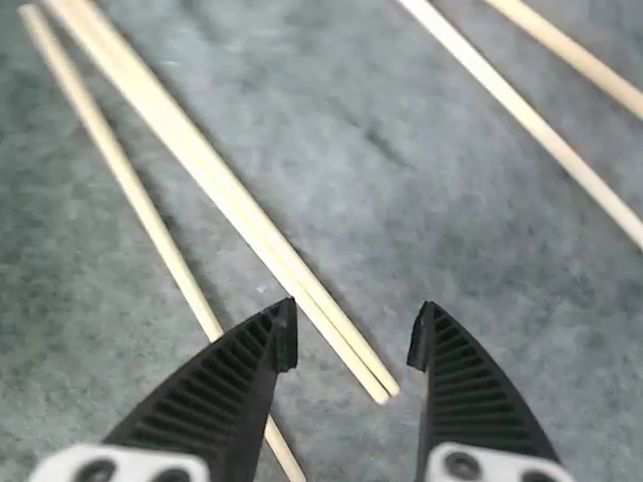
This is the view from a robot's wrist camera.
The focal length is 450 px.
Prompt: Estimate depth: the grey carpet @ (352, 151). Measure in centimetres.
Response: About 16.0 cm

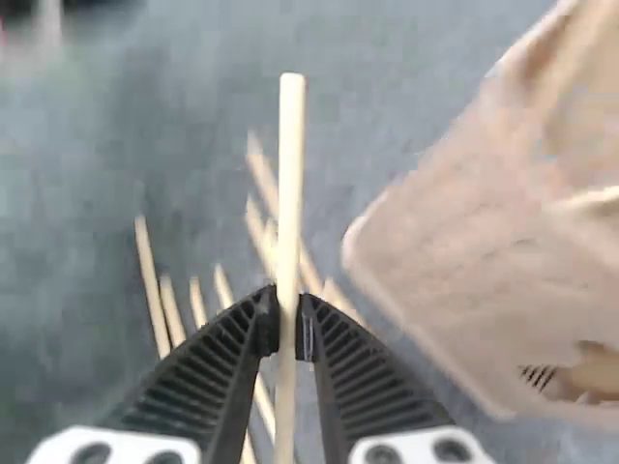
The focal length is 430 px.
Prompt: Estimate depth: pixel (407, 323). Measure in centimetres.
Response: About 25.3 cm

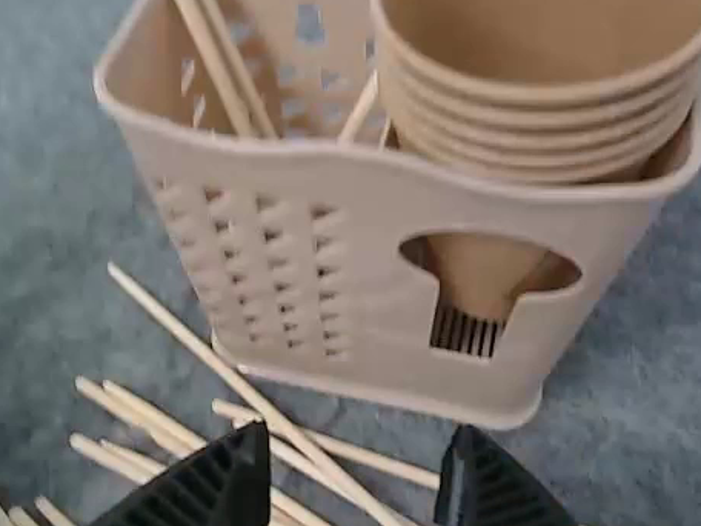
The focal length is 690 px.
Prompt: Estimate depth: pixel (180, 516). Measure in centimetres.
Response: About 9.3 cm

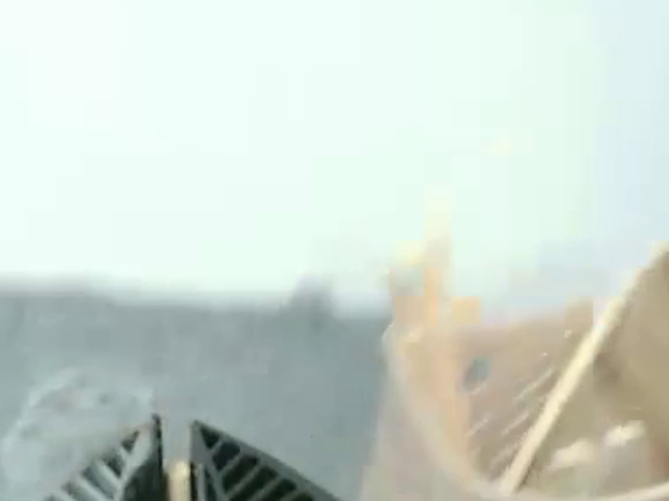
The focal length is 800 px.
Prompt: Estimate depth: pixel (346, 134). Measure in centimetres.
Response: About 44.8 cm

